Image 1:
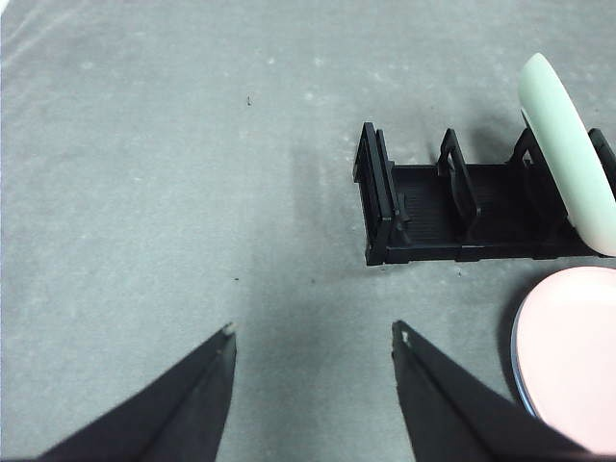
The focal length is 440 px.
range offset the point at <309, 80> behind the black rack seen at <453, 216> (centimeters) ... 13
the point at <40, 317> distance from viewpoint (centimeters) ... 38
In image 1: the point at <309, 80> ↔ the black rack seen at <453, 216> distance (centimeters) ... 27
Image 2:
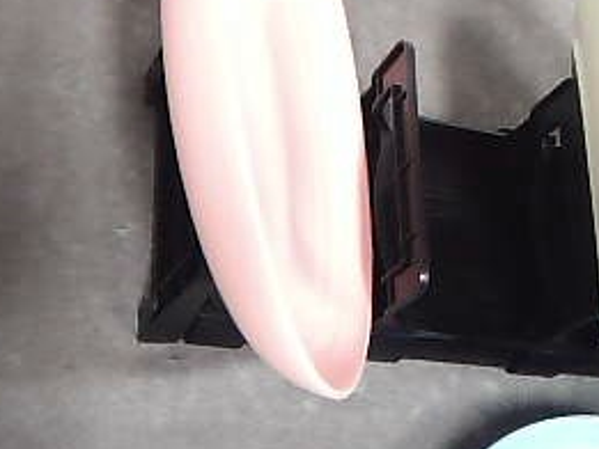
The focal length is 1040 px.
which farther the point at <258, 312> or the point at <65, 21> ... point at <65, 21>
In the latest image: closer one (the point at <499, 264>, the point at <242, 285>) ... point at <242, 285>
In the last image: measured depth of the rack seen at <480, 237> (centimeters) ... 47
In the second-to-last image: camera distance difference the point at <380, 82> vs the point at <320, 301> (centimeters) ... 18
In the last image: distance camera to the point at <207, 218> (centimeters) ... 28
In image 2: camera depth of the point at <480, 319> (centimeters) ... 45
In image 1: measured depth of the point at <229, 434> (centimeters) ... 34
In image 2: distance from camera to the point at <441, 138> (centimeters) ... 48
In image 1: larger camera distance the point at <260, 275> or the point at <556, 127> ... point at <260, 275>
